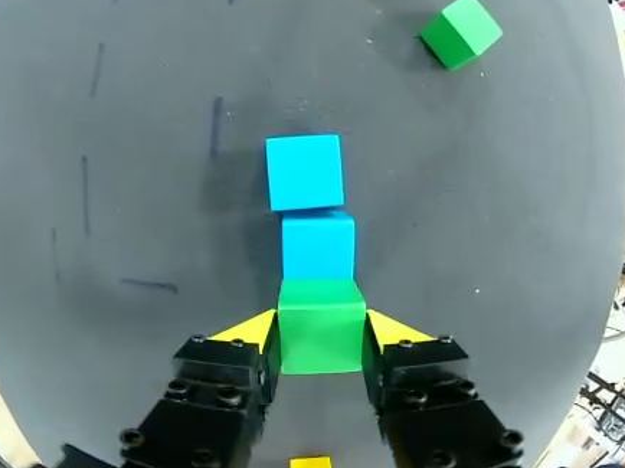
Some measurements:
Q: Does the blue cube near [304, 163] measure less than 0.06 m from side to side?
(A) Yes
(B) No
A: A
